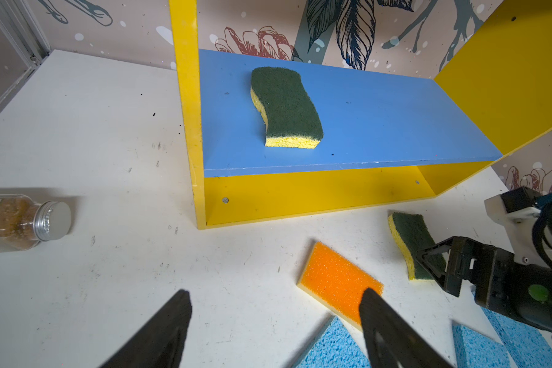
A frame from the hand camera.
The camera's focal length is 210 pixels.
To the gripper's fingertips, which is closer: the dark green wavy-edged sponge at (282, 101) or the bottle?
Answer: dark green wavy-edged sponge
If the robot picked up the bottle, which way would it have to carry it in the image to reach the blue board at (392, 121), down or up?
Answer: up
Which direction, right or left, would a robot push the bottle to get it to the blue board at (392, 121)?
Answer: right
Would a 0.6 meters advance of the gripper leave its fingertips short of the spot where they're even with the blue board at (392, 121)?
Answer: no
